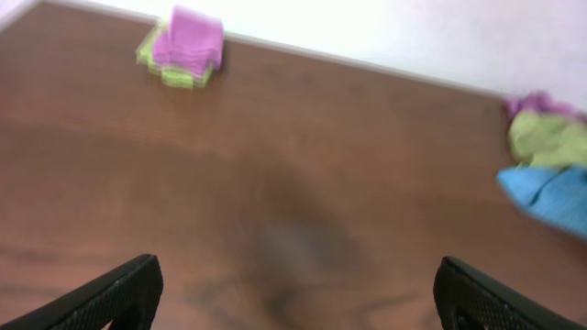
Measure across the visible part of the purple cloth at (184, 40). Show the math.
Physical size ≈ 11.2 cm
Opposite edges: (161, 34), (221, 50)
Size in the image = √((221 − 161)² + (50 − 34)²) = 62 px
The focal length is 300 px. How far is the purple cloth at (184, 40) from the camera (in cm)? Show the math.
Depth = focal length × physical size ÷ size in the image = 300 × 11.2 ÷ 62 = 54.2 cm
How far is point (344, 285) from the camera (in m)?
0.402
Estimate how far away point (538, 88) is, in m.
0.767
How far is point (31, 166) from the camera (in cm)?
41.9
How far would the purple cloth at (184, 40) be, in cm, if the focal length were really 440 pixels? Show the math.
Depth = focal length × physical size ÷ size in the image = 440 × 11.2 ÷ 62 = 79.5 cm
